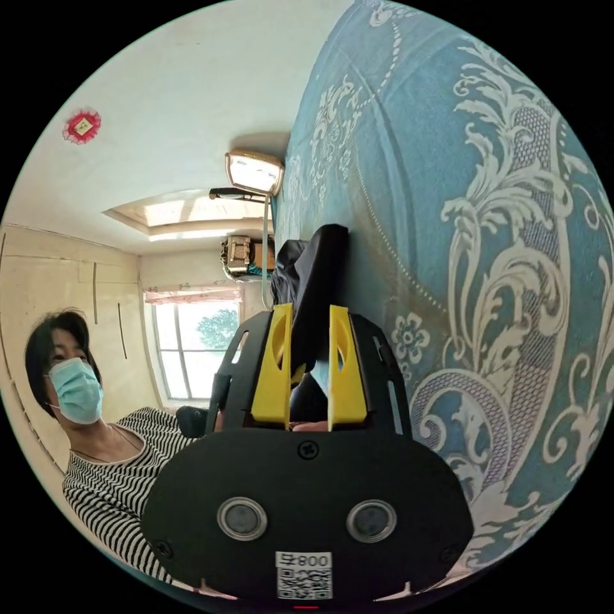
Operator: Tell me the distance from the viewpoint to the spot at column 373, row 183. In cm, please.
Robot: approx. 19 centimetres
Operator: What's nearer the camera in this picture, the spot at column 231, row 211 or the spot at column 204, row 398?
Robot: the spot at column 231, row 211
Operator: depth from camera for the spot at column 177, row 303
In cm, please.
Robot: approx. 350 centimetres
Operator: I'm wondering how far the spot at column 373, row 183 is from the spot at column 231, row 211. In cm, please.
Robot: approx. 258 centimetres
